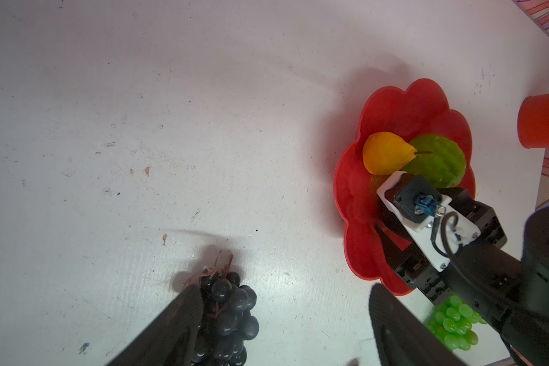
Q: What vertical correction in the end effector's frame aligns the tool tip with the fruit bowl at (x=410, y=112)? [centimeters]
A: up by 2.5
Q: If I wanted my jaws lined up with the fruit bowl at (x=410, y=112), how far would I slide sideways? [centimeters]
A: right by 17.7
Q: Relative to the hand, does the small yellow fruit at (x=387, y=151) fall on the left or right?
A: right
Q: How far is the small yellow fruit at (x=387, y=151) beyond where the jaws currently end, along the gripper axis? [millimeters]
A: 177
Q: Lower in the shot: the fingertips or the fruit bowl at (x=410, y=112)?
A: the fingertips
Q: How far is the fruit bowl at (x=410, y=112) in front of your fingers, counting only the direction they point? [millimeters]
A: 237
